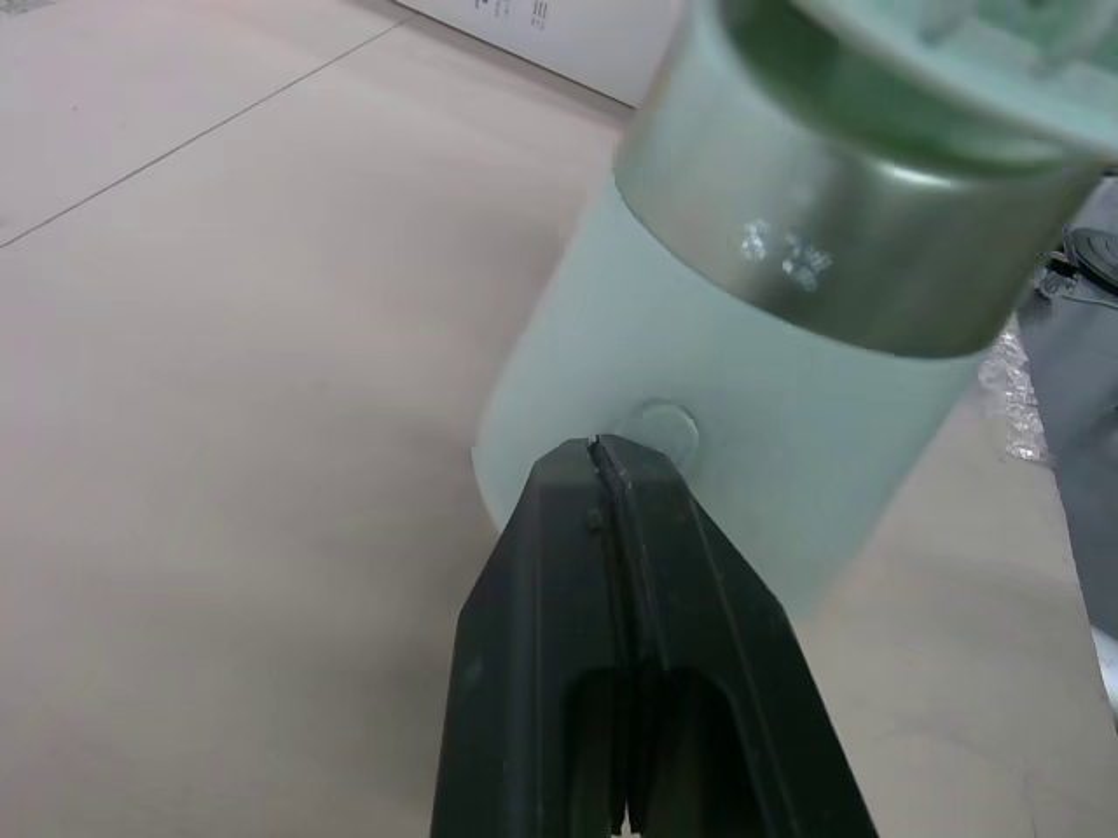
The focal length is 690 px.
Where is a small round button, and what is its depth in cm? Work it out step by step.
Pixel: (668, 425)
Opposite edges: (634, 411), (698, 448)
Span in pixels = √((698 - 634)² + (448 - 411)²) = 74 px
Real span ≈ 1.1 cm
Distance from the camera = focal length · real span / span in pixels = 690 · 1.1 / 74 = 10.3 cm
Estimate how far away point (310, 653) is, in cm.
15.0
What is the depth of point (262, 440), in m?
0.188
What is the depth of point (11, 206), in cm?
23.5
